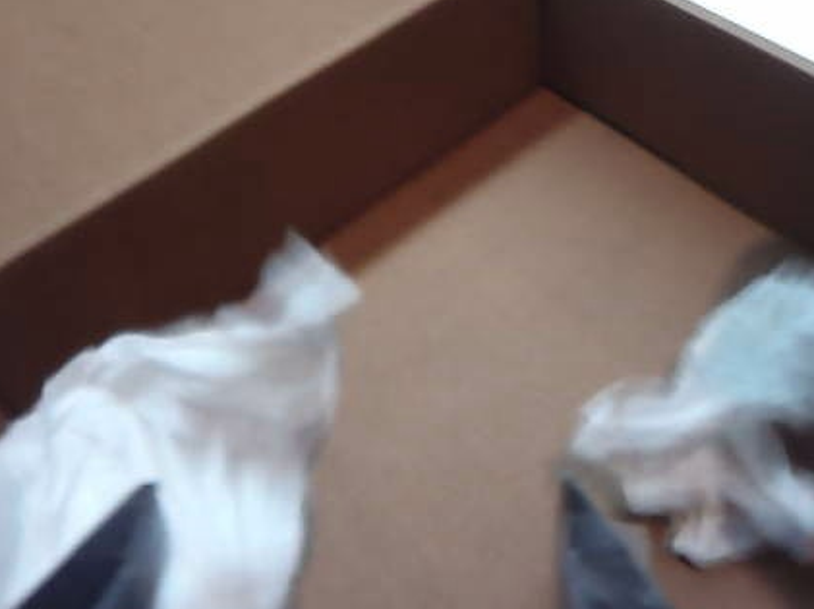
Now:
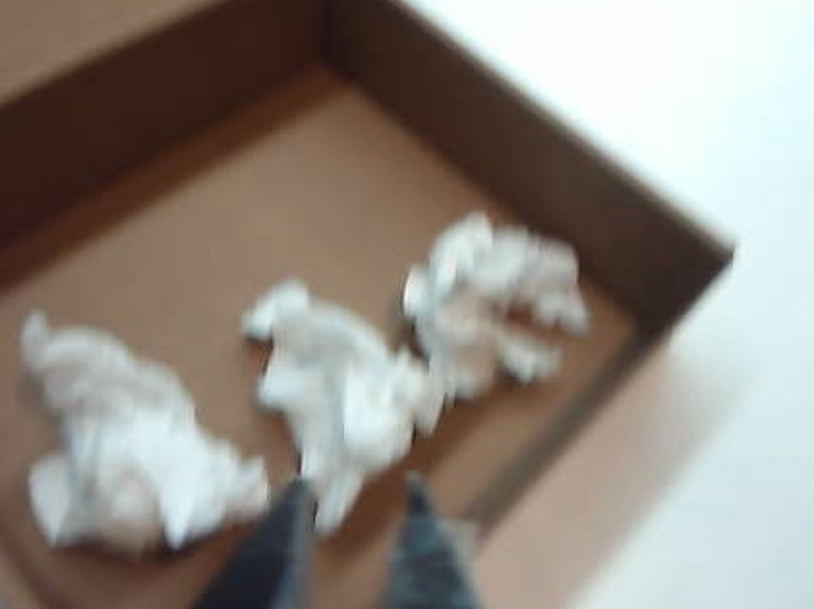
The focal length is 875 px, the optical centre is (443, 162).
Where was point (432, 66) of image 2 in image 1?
[687, 69]
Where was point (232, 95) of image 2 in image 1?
[440, 135]
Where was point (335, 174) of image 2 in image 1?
[572, 220]
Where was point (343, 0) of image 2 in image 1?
[563, 5]
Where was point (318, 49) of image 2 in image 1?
[535, 71]
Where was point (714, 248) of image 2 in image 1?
out of view
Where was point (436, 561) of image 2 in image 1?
on the gripper
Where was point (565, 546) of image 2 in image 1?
out of view
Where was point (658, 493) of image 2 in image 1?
out of view
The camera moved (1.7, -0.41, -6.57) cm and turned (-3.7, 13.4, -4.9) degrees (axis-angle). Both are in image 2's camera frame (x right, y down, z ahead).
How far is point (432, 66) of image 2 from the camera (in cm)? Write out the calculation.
Match in image 1: (687, 69)
Lens distortion: small
Corrected for the turn = (687, 69) rotated by (3.7, -13.4, 4.9) degrees = (487, 28)
Parallax in x = 487 − 432 = 55 px
Pixels from centre = 487 − 443 = 44 px
Depth = (focal length × move right − pixels from centre × move ahead) ÷ parallax = (875 × 1.7 − 44 × (-6.57)) ÷ 55 = (1487.5 − (-289.08)) ÷ 55 = 1776.58 ÷ 55 = 32.3 cm
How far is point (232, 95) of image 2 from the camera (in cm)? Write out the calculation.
Match in image 1: (440, 135)
Lens distortion: small
Corrected for the turn = (440, 135) rotated by (3.7, -13.4, 4.9) degrees = (236, 67)
Parallax in y = 67 − 95 = -28 px
Pixels from centre = 67 − 162 = -95 px
Depth = (focal length × move down − pixels from centre × move ahead) ÷ parallax = (875 × (-0.41) − (-95) × (-6.57)) ÷ (-28) = (-358.75 − 624.15) ÷ (-28) = -982.9 ÷ (-28) = 35.1 cm
